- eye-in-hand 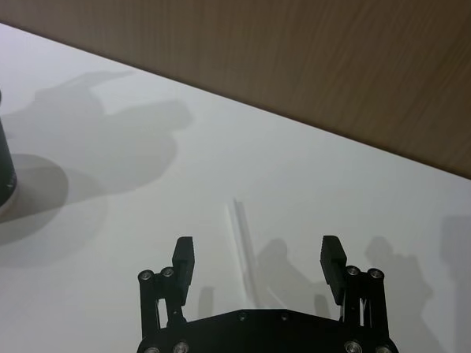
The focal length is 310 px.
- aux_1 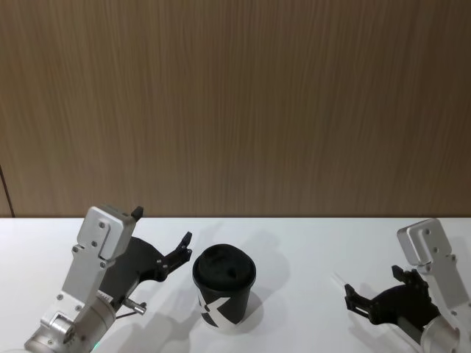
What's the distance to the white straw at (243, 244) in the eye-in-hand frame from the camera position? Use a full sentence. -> The image puts the white straw at (243, 244) in the eye-in-hand frame at a depth of 25.0 cm.
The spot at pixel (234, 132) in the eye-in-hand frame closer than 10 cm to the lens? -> no
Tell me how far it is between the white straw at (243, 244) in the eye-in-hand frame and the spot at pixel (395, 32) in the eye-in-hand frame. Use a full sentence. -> As the crow flies, the white straw at (243, 244) in the eye-in-hand frame to the spot at pixel (395, 32) in the eye-in-hand frame is 24.5 cm.
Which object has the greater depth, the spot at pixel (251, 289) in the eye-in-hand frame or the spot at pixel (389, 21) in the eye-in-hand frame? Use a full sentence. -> Given the spot at pixel (251, 289) in the eye-in-hand frame and the spot at pixel (389, 21) in the eye-in-hand frame, the farther one from the lens is the spot at pixel (389, 21) in the eye-in-hand frame.
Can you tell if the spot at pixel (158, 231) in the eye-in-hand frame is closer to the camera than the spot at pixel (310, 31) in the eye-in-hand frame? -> yes
